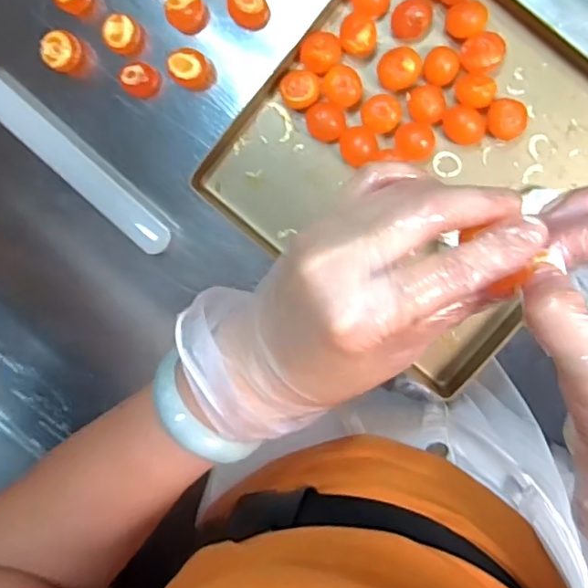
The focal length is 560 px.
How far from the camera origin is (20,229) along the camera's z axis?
0.813 meters

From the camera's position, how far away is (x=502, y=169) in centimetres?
43.9

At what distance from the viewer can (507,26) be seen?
1.367ft

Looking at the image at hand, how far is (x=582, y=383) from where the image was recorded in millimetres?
195

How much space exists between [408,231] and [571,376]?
0.079 metres

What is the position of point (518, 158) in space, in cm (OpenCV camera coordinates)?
(18.8, -11.4, 43.6)

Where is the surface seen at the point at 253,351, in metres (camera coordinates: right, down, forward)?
(-0.015, 0.021, 0.236)

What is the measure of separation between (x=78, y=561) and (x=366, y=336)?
7.90 inches

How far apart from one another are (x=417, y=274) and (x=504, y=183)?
0.297 meters

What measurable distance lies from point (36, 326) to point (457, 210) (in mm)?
767

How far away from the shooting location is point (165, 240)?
0.490m

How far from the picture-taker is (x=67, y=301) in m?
0.869

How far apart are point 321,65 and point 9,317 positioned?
22.22 inches

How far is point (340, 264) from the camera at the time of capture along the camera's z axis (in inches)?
7.60

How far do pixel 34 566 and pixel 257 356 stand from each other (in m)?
0.162

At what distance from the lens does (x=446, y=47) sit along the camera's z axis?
419mm

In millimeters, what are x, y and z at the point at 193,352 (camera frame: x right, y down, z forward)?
(-41, 22, 250)

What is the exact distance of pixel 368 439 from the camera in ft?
1.357
